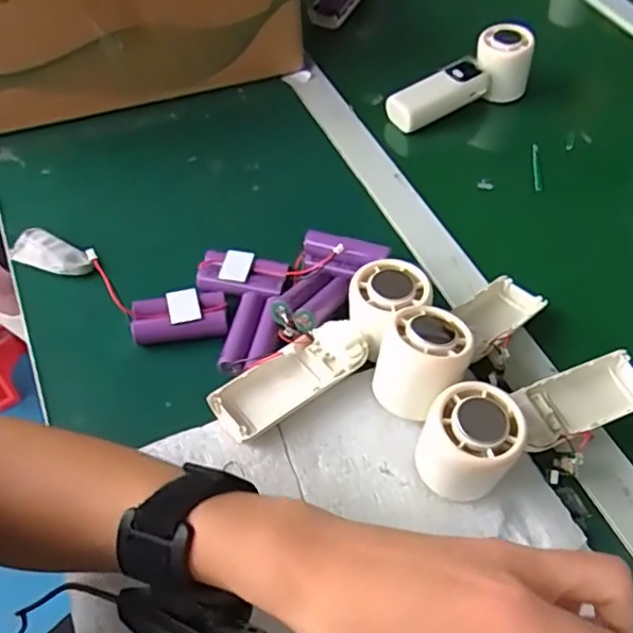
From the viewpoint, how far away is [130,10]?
57.3 centimetres

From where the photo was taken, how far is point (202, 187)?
1.872 ft

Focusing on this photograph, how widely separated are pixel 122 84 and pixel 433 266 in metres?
0.340

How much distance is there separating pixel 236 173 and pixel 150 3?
0.154m

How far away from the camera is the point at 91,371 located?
47.2 centimetres

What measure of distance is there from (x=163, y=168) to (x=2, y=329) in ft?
2.667

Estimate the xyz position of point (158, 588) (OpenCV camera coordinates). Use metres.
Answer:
(-0.066, 0.115, 0.253)

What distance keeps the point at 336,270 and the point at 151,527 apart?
0.275 m

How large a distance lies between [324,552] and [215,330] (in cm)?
25.4

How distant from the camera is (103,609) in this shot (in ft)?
1.089

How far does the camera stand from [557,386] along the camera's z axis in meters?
0.389

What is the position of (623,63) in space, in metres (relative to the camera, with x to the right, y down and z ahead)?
(0.427, -0.347, 0.852)

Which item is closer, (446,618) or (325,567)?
(446,618)

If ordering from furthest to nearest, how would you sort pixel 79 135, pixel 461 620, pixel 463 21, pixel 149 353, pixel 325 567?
pixel 463 21, pixel 79 135, pixel 149 353, pixel 325 567, pixel 461 620

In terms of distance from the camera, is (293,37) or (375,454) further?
(293,37)

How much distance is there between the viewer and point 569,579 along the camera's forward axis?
206 mm

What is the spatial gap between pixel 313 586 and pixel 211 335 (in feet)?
0.869

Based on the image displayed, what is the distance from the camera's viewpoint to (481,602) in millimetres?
189

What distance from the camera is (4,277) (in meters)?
1.195

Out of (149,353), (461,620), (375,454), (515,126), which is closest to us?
(461,620)

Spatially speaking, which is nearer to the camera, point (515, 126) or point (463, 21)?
point (515, 126)

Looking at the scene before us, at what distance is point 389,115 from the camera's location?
641 mm

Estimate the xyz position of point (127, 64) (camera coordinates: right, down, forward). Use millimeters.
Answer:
(-167, -224, 608)
